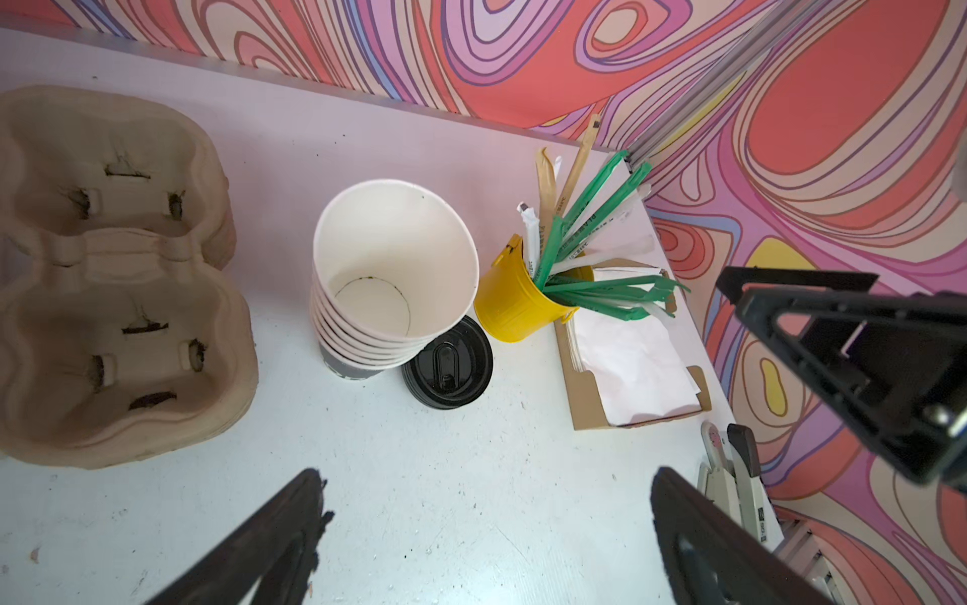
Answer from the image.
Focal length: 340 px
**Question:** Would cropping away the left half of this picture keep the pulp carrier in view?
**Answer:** no

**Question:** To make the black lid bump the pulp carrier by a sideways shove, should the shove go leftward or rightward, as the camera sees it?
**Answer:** leftward

